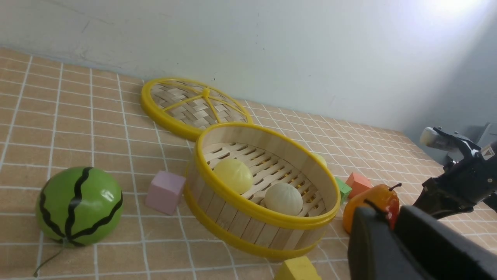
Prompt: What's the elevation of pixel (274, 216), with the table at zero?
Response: It's 6.0 cm up.

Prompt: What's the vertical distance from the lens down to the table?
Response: The camera is at 29.8 cm.

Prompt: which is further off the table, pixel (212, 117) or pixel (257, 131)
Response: Pixel (257, 131) is higher.

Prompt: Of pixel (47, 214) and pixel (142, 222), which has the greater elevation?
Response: It's pixel (47, 214).

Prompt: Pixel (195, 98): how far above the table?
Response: It's 3.6 cm up.

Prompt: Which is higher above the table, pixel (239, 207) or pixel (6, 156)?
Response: Pixel (239, 207) is higher.

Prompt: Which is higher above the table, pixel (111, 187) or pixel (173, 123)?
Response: Pixel (111, 187) is higher.

